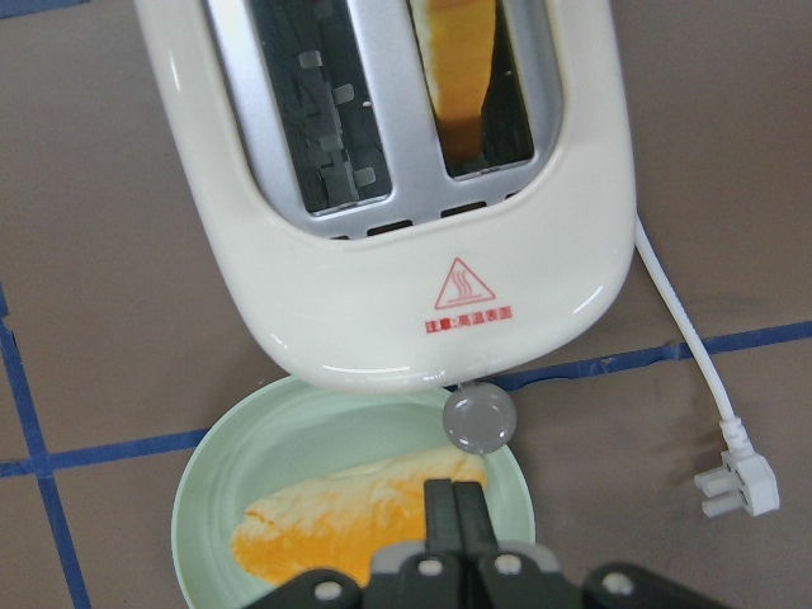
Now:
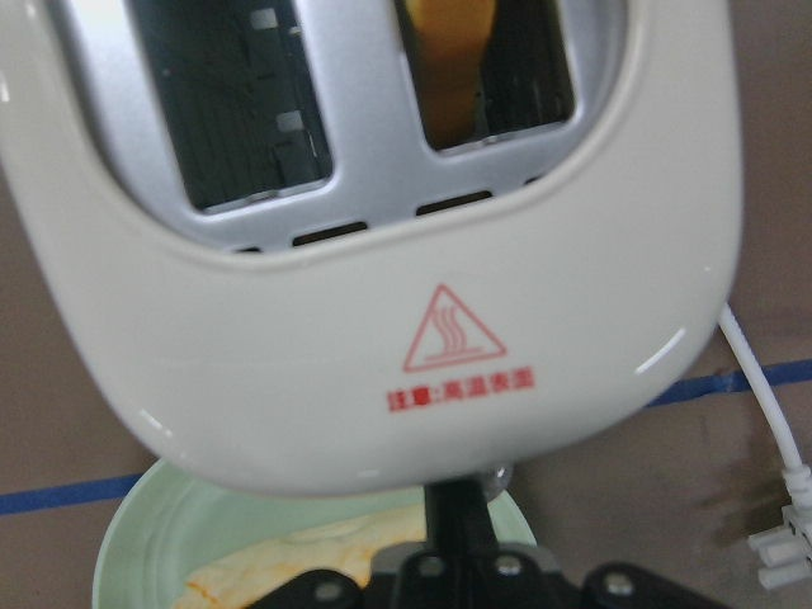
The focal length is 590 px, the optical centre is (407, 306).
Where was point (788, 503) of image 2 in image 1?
[725, 448]
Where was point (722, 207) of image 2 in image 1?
[623, 210]
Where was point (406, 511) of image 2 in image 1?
[421, 453]
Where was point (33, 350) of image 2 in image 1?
[122, 329]
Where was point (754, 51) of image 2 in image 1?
[689, 91]
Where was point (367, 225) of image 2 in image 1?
[412, 222]
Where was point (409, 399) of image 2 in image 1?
[438, 325]
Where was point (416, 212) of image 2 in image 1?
[441, 214]
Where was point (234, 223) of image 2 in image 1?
[332, 222]
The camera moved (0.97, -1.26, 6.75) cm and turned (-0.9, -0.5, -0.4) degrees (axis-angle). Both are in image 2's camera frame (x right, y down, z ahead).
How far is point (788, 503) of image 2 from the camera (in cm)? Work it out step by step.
In image 1: (725, 448)
Lens distortion: small
Corrected for the turn = (725, 448) rotated by (0.9, 0.5, 0.4) degrees = (730, 441)
Shift in y = 441 - 503 = -62 px
Pixels from centre = 441 - 306 = 135 px
Depth = (focal length · move down - pixels from centre · move ahead) / shift = (590 · (-1.26) - 135 · 6.75) / (-62) = (-743.4 - 911.25) / (-62) = -1654.65 / (-62) = 26.7 cm
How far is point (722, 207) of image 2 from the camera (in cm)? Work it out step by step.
In image 1: (623, 210)
Lens distortion: small
Corrected for the turn = (623, 210) rotated by (0.9, 0.5, 0.4) degrees = (630, 202)
Shift in x = 630 - 722 = -92 px
Pixels from centre = 630 - 407 = 223 px
Depth = (focal length · move right - pixels from centre · move ahead) / shift = (590 · 0.97 - 223 · 6.75) / (-92) = (572.3 - 1505.25) / (-92) = -932.95 / (-92) = 10.1 cm
